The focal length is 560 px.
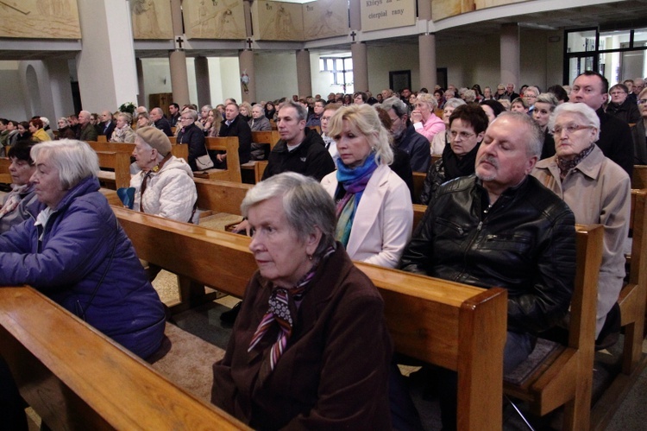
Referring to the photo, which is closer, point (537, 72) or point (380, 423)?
point (380, 423)

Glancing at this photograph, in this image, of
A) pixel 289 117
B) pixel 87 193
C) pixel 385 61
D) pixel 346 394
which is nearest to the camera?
pixel 346 394

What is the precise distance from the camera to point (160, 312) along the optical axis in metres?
2.46

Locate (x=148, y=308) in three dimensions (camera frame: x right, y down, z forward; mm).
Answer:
(-761, 406, 2422)

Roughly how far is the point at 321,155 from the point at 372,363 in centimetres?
295

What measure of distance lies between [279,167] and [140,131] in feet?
3.80

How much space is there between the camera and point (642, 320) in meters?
2.96

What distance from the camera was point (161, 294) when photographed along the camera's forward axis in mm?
4422

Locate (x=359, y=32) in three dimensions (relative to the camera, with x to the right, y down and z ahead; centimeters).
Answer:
(124, -631, 1920)

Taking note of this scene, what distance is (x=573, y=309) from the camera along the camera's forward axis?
85.7 inches

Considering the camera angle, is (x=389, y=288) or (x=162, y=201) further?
(x=162, y=201)

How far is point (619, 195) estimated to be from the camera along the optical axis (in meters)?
2.65

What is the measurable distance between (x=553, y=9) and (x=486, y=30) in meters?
5.38

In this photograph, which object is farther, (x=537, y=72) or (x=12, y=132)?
(x=537, y=72)

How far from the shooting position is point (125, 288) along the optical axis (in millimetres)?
2377

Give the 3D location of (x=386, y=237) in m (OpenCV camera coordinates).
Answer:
(0.29, 0.10, 2.53)

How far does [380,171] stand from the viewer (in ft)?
8.56

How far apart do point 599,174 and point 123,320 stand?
7.59 ft

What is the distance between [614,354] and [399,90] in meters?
21.1

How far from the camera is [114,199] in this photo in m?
4.70

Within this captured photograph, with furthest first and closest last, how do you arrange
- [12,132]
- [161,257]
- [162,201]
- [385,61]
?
[385,61]
[12,132]
[162,201]
[161,257]

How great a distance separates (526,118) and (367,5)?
57.6 feet

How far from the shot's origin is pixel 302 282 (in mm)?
1610
